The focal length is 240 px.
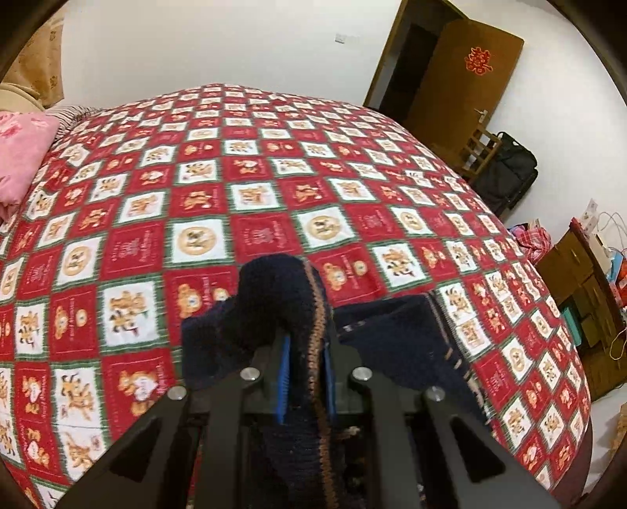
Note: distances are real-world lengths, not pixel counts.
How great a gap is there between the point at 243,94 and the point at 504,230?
113.2 centimetres

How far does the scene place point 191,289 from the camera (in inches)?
10.18

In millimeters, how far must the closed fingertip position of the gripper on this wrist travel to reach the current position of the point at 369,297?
204

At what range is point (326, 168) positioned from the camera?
0.493 meters

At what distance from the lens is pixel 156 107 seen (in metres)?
0.604

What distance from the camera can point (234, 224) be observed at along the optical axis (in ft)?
1.114

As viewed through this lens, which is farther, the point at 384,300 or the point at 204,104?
the point at 204,104

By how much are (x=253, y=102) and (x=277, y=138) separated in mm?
392

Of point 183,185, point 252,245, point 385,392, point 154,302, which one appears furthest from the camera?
point 183,185

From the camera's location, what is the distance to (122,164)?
0.372m

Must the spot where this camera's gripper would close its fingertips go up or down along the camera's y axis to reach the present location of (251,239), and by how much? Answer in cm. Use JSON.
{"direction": "up", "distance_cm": 7.4}

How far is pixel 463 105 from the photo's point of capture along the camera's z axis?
5.128 ft

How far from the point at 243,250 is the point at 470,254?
46.9 cm

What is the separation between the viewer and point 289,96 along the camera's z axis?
925 mm

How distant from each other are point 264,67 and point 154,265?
1.735 meters

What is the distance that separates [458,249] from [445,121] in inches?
89.38

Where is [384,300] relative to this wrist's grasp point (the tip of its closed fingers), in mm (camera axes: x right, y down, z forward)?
(99, 8, 161)

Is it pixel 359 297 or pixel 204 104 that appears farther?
pixel 204 104

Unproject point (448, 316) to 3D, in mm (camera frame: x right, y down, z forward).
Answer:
(224, 77, 326)

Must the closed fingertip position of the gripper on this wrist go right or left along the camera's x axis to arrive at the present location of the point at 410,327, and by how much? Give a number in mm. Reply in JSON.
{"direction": "right", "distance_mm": 128}

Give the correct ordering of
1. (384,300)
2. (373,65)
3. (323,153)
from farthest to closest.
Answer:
(373,65) > (323,153) > (384,300)

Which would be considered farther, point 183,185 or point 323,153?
point 323,153

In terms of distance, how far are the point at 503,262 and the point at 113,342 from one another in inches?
31.29

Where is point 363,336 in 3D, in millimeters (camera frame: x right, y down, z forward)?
(62, 76, 250)

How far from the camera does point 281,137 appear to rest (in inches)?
22.22

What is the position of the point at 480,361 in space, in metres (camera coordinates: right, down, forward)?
(0.274, 0.149, 0.283)

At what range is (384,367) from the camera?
233mm
